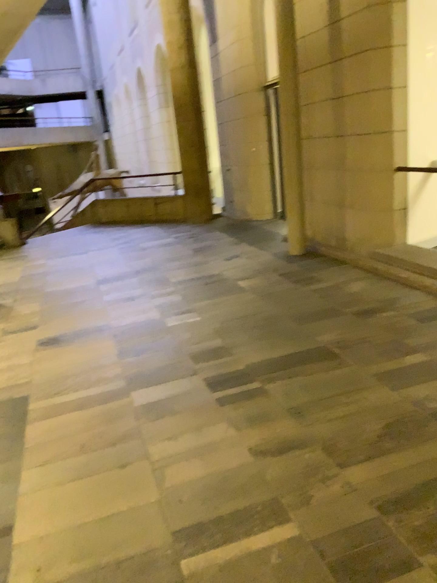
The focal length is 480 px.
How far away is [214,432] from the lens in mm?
2477

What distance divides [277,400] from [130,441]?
2.74ft

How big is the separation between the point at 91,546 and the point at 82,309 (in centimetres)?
302

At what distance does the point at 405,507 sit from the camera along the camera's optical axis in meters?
1.85

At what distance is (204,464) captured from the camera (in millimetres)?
2234

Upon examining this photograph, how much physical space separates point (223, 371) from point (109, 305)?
1.93 metres

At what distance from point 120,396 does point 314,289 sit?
219 centimetres

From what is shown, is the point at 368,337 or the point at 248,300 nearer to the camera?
the point at 368,337

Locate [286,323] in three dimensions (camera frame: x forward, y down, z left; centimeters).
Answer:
(378, 30, -54)

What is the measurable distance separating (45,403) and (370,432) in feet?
6.28

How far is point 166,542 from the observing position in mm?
1821

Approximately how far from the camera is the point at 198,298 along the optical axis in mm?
4590

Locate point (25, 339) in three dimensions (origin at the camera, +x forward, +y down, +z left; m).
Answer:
(4.08, 0.46, 1.62)

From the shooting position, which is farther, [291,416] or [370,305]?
[370,305]

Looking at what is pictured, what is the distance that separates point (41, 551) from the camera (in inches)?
72.9

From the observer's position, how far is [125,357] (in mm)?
3521

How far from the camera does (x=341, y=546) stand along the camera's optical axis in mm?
1708

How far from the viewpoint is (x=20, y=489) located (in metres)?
2.23

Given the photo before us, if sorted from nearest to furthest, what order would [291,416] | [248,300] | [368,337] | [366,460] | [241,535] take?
[241,535] < [366,460] < [291,416] < [368,337] < [248,300]

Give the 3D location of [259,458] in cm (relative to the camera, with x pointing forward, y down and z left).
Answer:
(224, 80, -19)

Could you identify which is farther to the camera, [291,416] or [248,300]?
[248,300]

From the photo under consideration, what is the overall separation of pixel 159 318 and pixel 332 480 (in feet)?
8.06

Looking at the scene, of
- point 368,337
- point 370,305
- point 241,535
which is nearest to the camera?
point 241,535
